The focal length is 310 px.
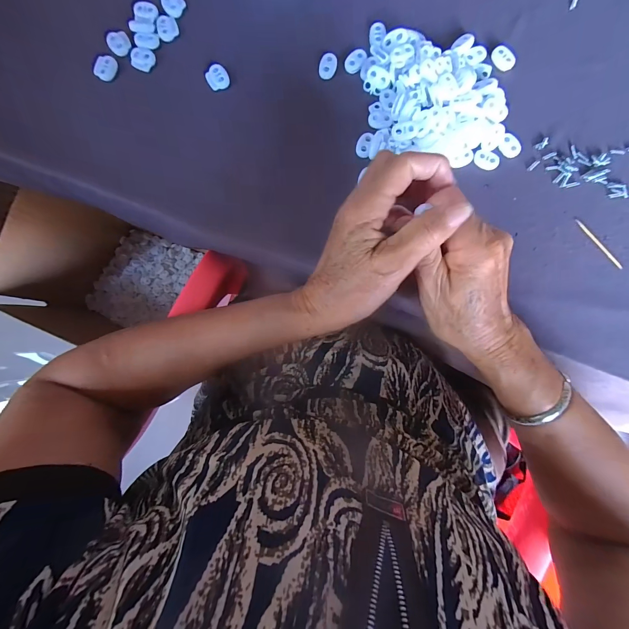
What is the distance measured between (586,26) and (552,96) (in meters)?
0.072

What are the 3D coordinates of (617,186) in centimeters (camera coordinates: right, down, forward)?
(27.9, -11.8, 28.8)

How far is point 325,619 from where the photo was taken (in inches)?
5.19

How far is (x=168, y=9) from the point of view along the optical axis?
0.299 meters

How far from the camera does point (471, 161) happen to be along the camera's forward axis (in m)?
0.288

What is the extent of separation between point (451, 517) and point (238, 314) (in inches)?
7.73

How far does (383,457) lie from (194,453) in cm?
12.2

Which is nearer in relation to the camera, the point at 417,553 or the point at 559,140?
the point at 417,553

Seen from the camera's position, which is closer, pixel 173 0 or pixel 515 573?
pixel 515 573

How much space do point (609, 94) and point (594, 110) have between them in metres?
0.020

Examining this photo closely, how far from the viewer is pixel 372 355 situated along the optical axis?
0.289 metres

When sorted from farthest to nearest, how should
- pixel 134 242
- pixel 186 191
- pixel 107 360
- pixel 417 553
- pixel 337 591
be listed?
pixel 134 242 > pixel 186 191 > pixel 107 360 > pixel 417 553 > pixel 337 591

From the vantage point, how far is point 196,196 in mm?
332

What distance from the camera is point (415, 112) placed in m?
0.274

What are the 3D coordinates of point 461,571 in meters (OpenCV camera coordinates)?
(0.078, 0.136, 0.166)

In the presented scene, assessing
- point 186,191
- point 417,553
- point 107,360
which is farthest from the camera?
point 186,191

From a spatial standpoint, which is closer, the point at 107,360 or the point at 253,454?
the point at 253,454

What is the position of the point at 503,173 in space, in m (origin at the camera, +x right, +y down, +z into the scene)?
(0.174, -0.131, 0.289)

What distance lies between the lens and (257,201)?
383 mm

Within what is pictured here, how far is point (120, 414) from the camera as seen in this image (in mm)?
245

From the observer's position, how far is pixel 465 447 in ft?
0.928

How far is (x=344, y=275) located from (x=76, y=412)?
21.4cm

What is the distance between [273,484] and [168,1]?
42.6 cm
